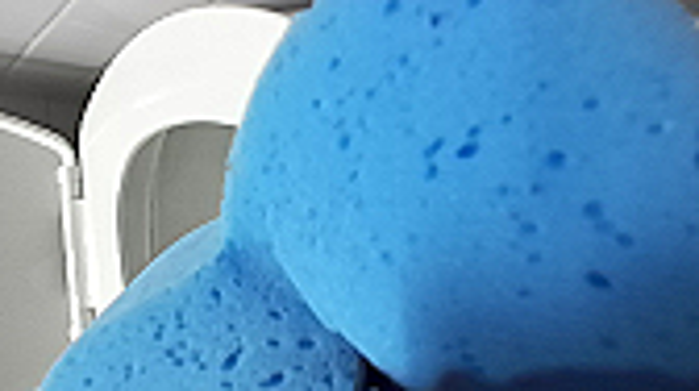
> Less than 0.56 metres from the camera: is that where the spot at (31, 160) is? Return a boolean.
true
